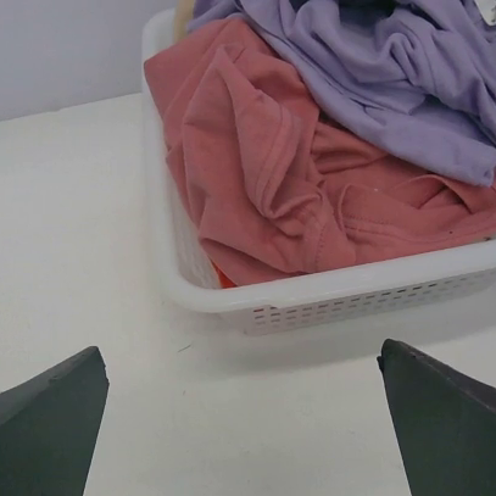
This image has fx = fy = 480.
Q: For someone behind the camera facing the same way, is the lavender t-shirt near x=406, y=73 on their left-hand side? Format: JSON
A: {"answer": "no"}
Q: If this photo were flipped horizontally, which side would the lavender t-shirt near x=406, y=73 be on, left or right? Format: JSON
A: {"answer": "left"}
